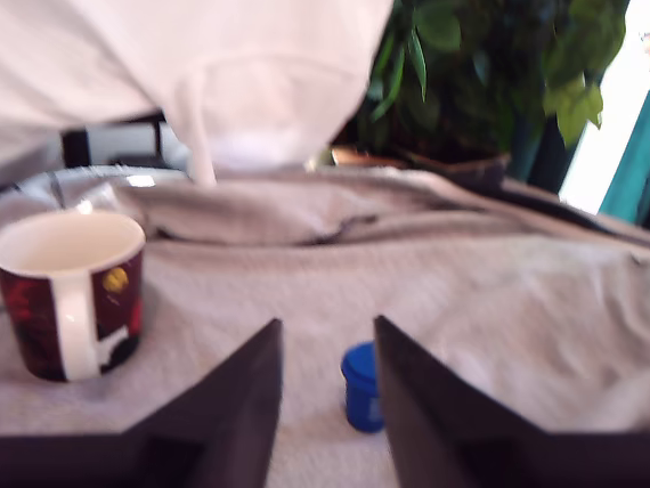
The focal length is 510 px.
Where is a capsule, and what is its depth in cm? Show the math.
Position in the image: (362, 389)
Opposite edges: (356, 345), (366, 432)
Size in the image = √((366 - 356)² + (432 - 345)²) = 88 px
Physical size ≈ 4.7 cm
Depth = focal length · physical size / size in the image = 510 · 4.7 / 88 = 27.2 cm
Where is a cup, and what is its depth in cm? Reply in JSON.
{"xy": [68, 295], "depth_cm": 28.2}
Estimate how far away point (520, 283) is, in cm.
40.1
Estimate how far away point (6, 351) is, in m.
0.327
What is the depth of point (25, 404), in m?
0.289
